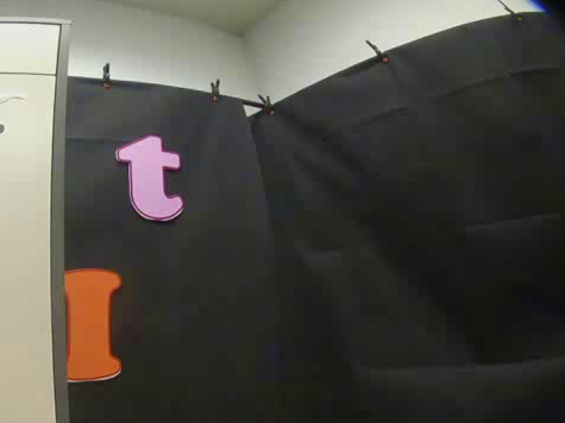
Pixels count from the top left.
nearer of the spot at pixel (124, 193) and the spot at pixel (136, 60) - The spot at pixel (124, 193).
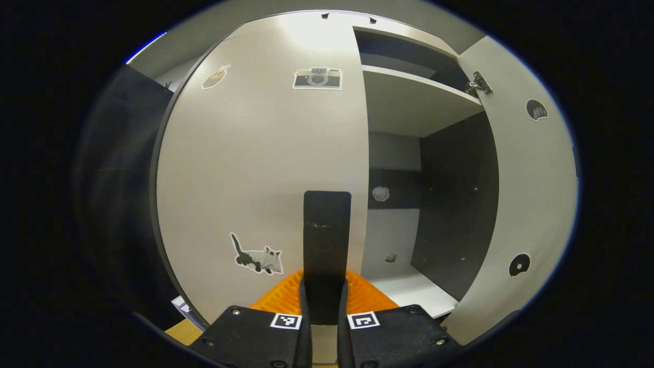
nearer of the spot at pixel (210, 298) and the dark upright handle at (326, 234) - The dark upright handle at (326, 234).
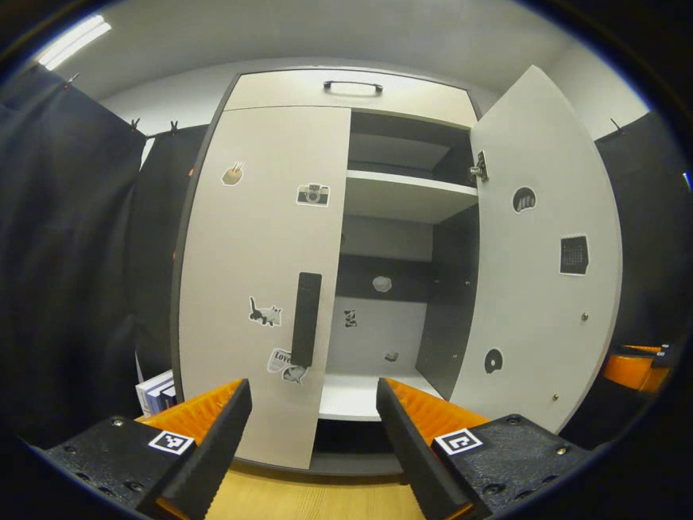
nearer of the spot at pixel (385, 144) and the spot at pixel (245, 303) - The spot at pixel (245, 303).
